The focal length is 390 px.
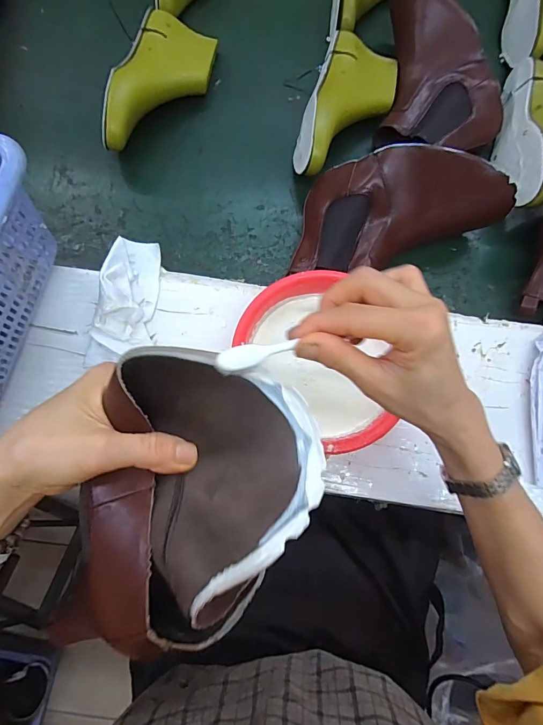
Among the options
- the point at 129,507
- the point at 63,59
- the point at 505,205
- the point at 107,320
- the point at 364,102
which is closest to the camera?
the point at 129,507

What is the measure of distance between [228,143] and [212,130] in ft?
0.12

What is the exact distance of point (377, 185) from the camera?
46.7cm

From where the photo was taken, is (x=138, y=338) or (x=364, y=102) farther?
(x=364, y=102)

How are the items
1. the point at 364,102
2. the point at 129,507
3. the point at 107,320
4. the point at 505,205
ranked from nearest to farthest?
1. the point at 129,507
2. the point at 107,320
3. the point at 505,205
4. the point at 364,102

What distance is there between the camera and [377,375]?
253 millimetres

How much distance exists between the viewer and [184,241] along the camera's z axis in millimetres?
553

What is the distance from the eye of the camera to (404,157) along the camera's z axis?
457mm

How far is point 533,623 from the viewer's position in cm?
29.1

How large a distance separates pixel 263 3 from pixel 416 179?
1.527ft

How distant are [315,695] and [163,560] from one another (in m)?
0.13

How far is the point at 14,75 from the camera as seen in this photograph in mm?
631

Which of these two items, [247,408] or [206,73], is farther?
[206,73]

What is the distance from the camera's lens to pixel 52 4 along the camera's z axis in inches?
25.21

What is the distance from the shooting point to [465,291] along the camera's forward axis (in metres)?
0.54

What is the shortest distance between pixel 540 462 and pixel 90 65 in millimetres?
863

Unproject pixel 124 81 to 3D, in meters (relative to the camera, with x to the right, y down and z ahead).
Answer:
(-0.195, -0.373, 0.514)

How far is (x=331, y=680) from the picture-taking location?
25.5cm

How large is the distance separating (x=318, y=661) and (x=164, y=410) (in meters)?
0.21

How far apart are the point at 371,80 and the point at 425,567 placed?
2.214ft

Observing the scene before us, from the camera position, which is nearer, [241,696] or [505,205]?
[241,696]

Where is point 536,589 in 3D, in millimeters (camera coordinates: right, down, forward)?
(192, 164, 280)

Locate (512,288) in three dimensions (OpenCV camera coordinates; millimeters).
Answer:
(338, -103, 540)
